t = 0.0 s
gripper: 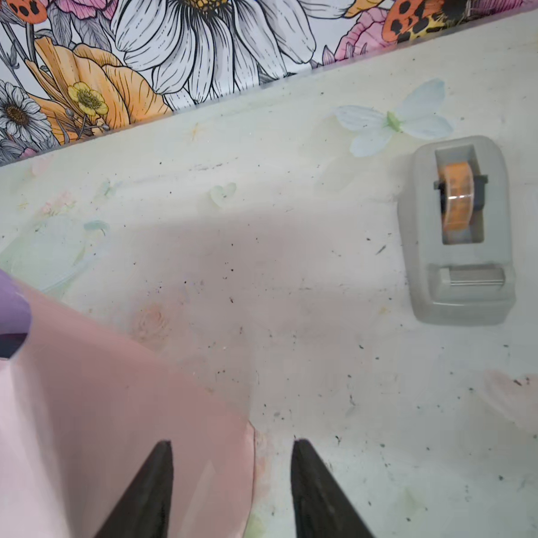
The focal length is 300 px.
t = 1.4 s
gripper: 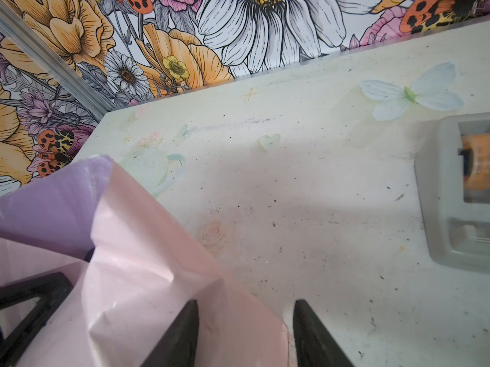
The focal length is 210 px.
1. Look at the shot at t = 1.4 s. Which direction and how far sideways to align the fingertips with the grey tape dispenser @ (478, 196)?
18.4 centimeters to the right
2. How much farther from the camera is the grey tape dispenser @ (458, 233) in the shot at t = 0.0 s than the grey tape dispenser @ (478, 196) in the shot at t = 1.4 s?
3.8 centimeters
